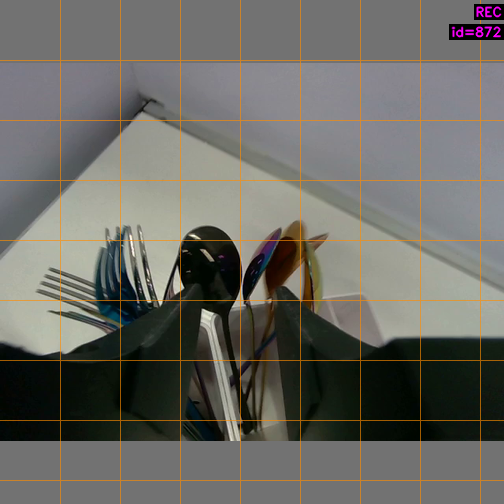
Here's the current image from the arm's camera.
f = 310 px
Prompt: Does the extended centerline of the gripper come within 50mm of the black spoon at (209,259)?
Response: yes

